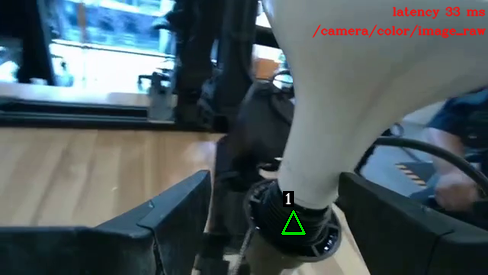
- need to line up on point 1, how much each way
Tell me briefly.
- About 1.3 cm to the right and 2.3 cm down.
